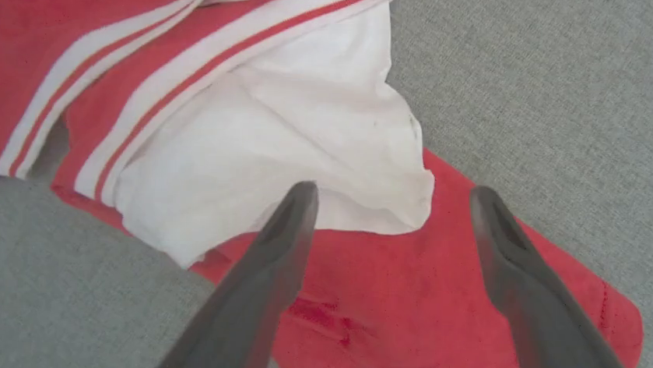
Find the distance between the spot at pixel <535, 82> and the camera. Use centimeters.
16.6 cm
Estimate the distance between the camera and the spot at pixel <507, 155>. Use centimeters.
16.4 cm
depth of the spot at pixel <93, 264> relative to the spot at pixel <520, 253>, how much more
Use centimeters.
11.0 cm
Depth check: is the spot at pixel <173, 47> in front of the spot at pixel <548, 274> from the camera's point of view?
no
